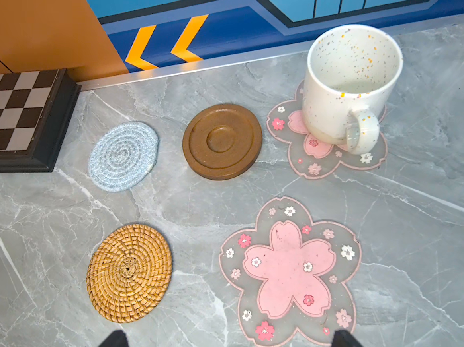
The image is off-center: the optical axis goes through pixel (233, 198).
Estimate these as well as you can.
How far and in which direction is the speckled cup from the gripper's fingertips? Give it as x, y, z in cm using camera axes x right, y down, z forward.

15.5, -18.0, 24.8

Tell me the x, y and z of the brown disc as seen from the camera, in cm, with x right, y down, z forward.

-1.2, -6.7, 36.8

Assuming the axes x right, y down, z forward, what is the location of the rattan round in cm relative to the camera?

-12.0, 9.1, 32.0

Estimate the blue spiral's position minus the fingertip point, component-wise along the camera axes x right, y down, z forward, in cm.

-15.1, -10.1, 29.0

